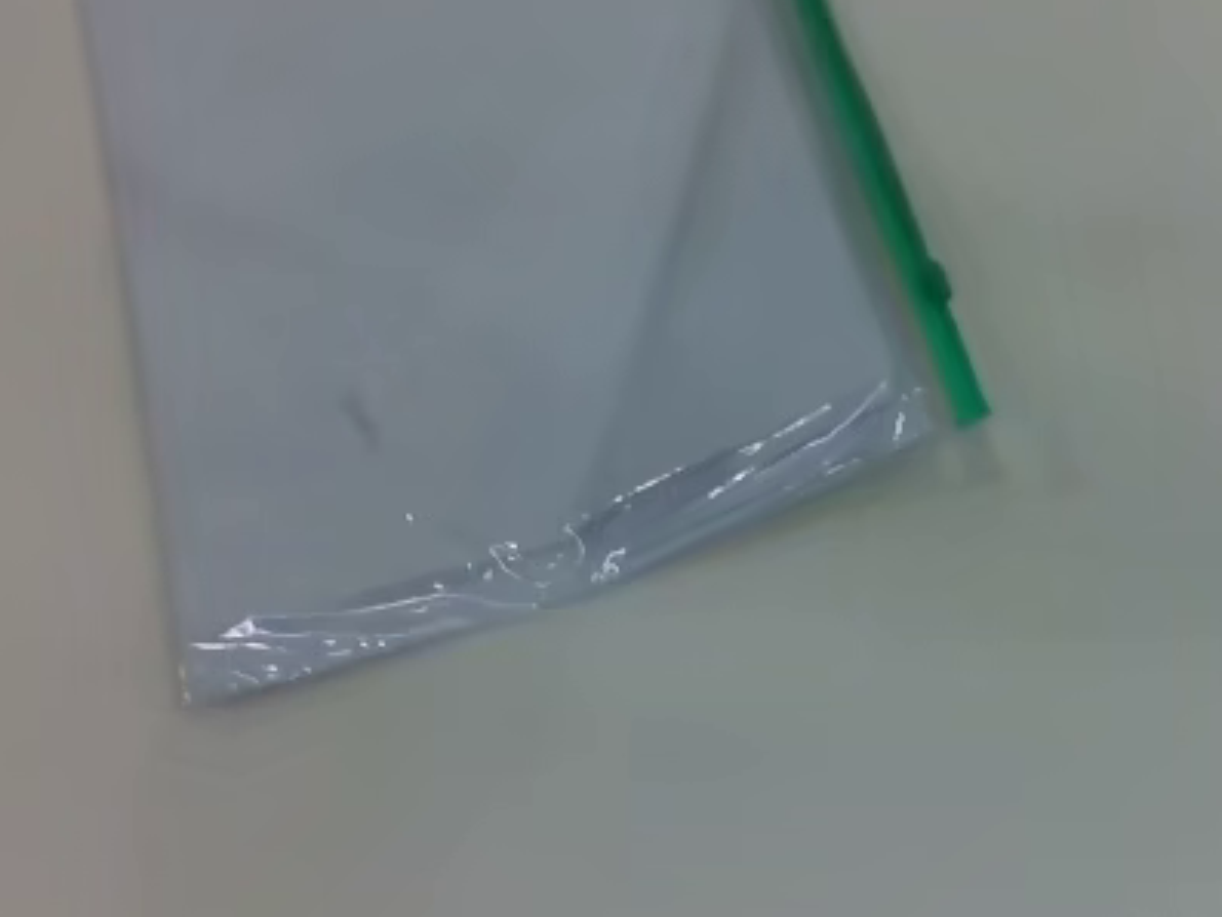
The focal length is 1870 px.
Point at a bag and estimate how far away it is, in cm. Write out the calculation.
Location: (457, 253)
Endpoints: (131, 304), (863, 90)
Apparent size = sqrt((863 - 131)^2 + (304 - 90)^2) = 763 px
Real size ≈ 23.1 cm
Distance = focal length * real size / apparent size = 1870 * 23.1 / 763 = 56.6 cm
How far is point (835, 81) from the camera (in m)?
0.564
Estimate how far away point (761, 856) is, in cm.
47.8
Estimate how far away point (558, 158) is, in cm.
57.0
